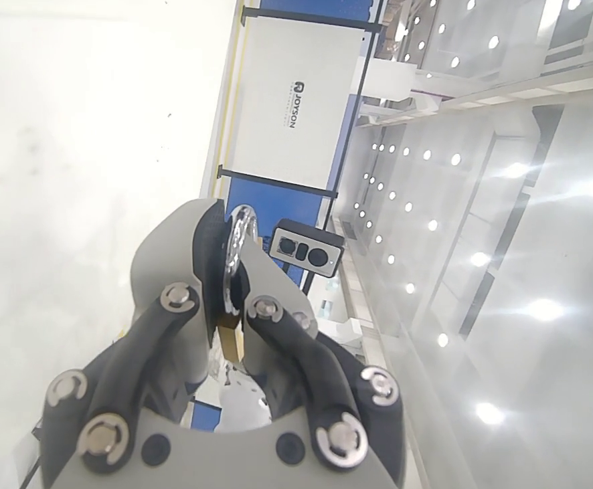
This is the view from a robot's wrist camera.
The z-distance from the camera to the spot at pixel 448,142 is 6.06 meters.
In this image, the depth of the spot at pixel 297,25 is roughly 2.62 meters.
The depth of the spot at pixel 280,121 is 2.91 meters.
